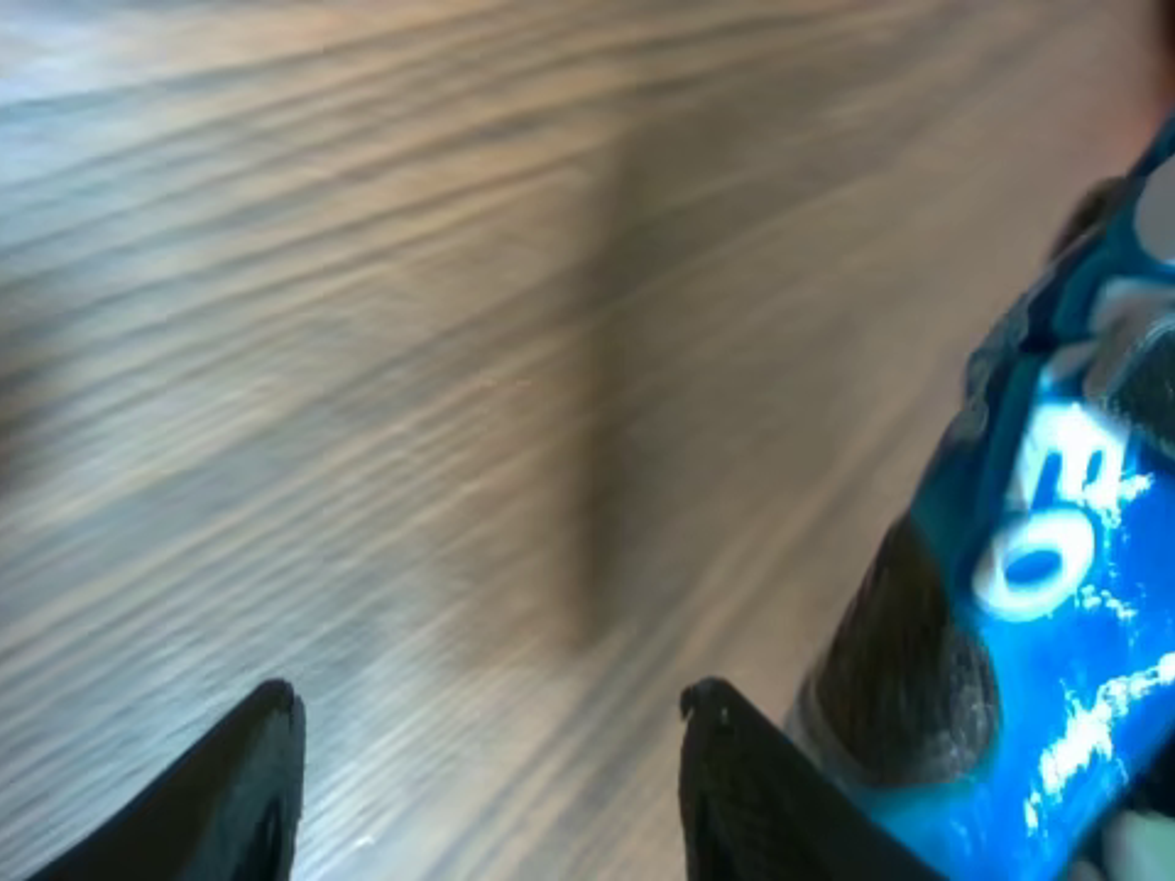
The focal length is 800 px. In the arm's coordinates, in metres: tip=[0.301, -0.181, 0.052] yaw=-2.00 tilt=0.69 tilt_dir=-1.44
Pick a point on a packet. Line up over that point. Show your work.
Packet: pixel (1092, 564)
Spot straight below the gripper: (276, 589)
Gap right in the image ≈ 0.074 m
Gap up in the image ≈ 0.017 m
Image right, in the arm's axes = (cos(yaw), sin(yaw)) = (cos(-2.00), sin(-2.00)) = (-0.416, -0.909)
Image up, in the arm's axes = (-sin(yaw), cos(yaw)) = (0.909, -0.416)
Move = gap right · image right + gap up · image up = 0.074 · (-0.416, -0.909) + 0.017 · (0.909, -0.416) = (-0.015, -0.074) m
Goal = tip + move = (0.301, -0.181) + (-0.015, -0.074) = (0.286, -0.255) m
Length of the move = √((-0.015)² + (-0.074)²) = 0.076 m
Lined up before the move (within 0.02 m)? 0.076 ≥ 0.02, so no
